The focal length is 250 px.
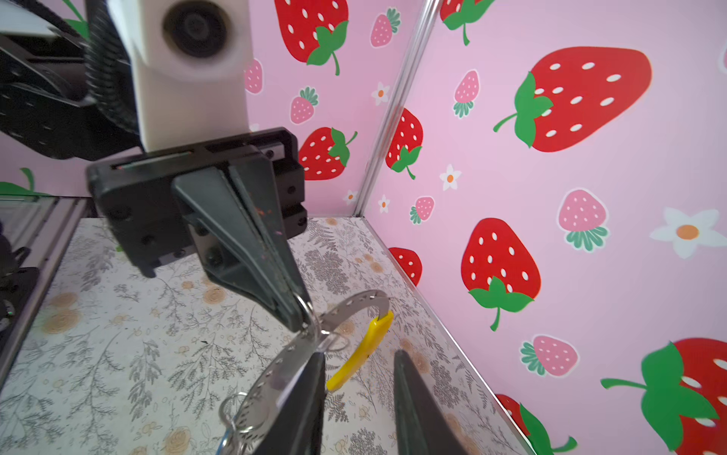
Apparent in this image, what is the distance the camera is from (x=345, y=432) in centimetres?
39.4

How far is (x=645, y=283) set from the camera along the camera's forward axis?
0.373 meters

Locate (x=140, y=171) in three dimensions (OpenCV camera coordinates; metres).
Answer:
(-0.100, -0.021, 0.117)

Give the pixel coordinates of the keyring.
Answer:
(355, 304)

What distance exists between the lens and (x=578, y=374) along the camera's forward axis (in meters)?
0.435

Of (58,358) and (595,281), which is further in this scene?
(595,281)

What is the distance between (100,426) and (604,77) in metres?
0.857

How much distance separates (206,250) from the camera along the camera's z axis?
0.141 metres

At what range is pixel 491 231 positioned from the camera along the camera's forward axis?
565 mm

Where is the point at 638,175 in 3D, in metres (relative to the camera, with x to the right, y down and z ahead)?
(0.418, -0.065, 0.379)

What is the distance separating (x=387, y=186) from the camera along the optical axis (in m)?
0.862

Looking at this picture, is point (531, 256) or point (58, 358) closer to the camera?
point (58, 358)

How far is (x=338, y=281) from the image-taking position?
25.19 inches

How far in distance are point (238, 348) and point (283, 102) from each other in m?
0.544

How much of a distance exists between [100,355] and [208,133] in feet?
1.433

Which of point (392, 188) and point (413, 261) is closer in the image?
point (413, 261)

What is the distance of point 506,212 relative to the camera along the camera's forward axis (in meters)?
0.539

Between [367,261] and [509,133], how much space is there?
0.455 m
